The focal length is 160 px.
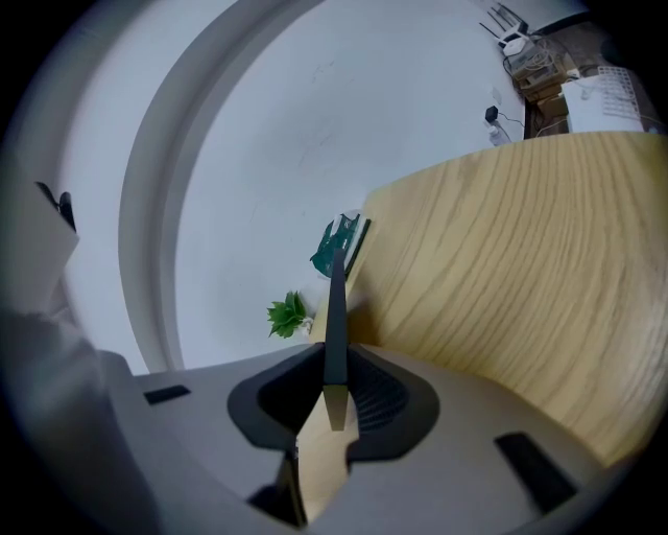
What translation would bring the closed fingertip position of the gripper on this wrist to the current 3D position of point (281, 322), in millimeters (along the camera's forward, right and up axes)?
(396, -176, -136)

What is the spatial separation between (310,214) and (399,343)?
0.432 meters

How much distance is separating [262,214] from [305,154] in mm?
231

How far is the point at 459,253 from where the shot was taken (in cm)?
11.9

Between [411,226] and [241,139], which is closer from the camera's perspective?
[411,226]

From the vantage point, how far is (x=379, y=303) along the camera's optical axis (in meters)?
0.215

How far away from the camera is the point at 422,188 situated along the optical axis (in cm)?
20.5

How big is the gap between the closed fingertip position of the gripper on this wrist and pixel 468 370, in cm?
10.2

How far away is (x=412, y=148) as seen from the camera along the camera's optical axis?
430 millimetres

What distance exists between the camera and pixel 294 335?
61.2 cm

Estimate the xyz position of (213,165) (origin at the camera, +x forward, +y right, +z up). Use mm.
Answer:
(392, -404, 335)

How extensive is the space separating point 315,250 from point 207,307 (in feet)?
1.723

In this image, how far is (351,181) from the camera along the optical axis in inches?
17.87

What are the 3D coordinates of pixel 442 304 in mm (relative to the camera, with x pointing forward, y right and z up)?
(120, 93, -33)

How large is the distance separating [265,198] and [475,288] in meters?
0.531

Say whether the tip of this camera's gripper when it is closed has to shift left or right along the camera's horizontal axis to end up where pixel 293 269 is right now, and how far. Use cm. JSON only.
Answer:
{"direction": "left", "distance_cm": 13.4}

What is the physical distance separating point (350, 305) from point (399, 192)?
0.240m

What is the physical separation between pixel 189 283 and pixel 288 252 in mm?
456

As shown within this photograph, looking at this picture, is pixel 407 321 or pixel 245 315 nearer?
pixel 407 321

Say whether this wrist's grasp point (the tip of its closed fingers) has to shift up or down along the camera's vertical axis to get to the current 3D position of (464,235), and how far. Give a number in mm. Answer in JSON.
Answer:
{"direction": "up", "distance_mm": 81}

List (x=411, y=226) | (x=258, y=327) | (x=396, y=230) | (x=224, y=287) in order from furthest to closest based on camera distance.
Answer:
(x=258, y=327) → (x=224, y=287) → (x=396, y=230) → (x=411, y=226)

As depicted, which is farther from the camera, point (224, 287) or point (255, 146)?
point (224, 287)

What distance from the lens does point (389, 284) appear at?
0.208m

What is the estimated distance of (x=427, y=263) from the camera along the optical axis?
0.155 metres

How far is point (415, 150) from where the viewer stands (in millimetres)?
432

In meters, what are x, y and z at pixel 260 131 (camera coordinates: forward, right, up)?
(0.378, -0.235, 0.426)

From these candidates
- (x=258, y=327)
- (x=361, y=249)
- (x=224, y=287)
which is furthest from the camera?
(x=258, y=327)
